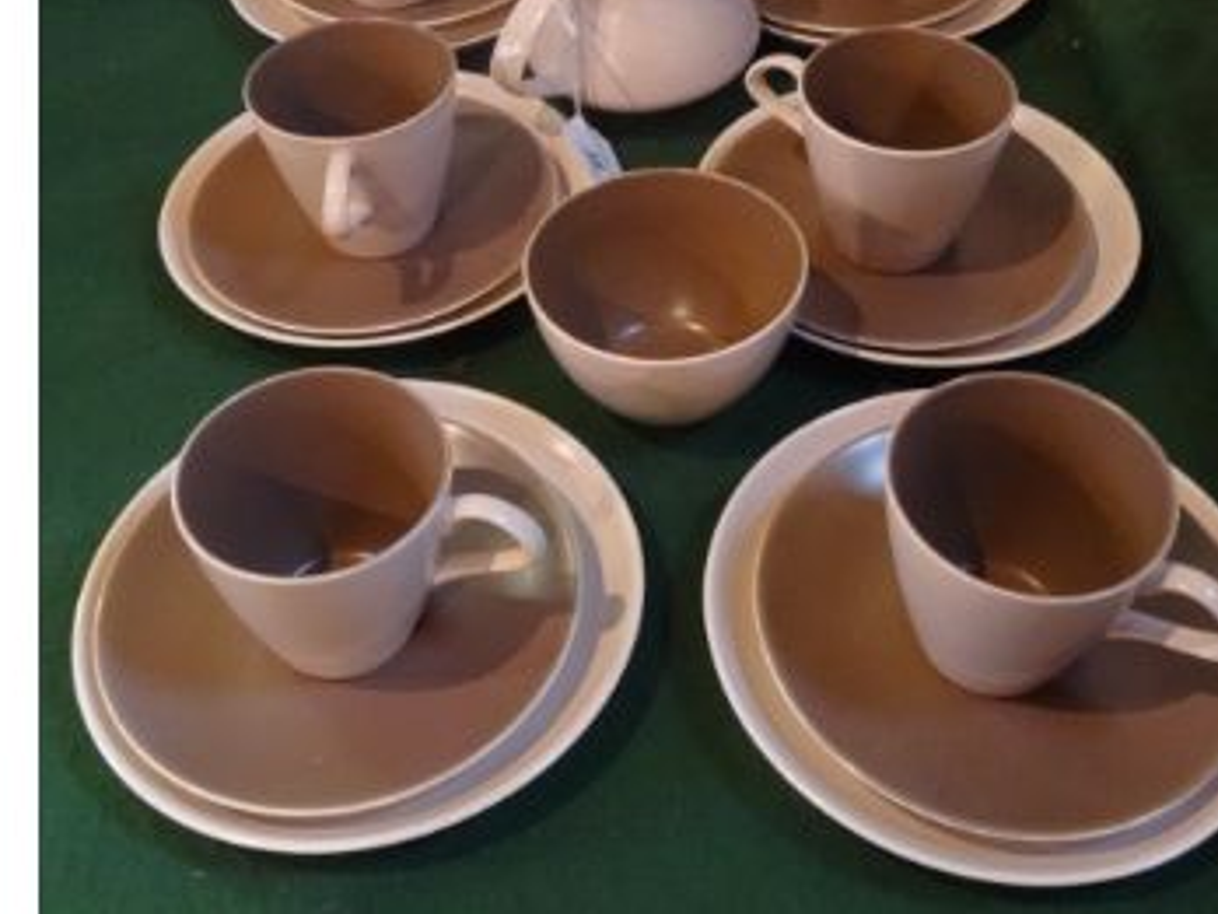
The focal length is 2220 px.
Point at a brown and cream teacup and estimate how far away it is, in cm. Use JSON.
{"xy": [330, 516], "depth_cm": 70.7}
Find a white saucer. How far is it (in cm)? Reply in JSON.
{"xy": [887, 814], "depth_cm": 64.8}
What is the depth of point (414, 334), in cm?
79.0
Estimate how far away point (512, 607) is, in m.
0.688
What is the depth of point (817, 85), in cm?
80.4
